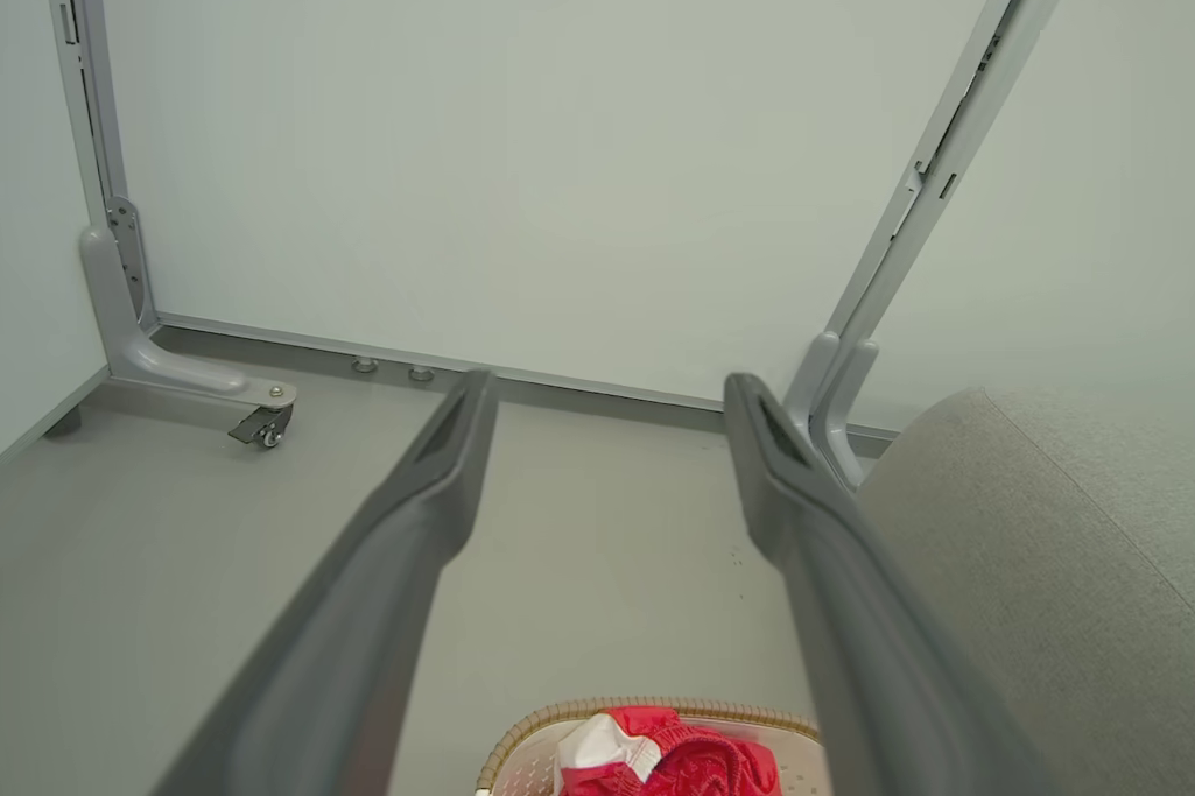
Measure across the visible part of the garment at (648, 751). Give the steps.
Actual size ≈ 15.3 cm
Edge pixels: (559, 751), (768, 751)
Apparent size = 768 - 559 = 209 px
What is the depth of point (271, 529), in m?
0.634
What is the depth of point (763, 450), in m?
0.086
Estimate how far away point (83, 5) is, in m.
0.560
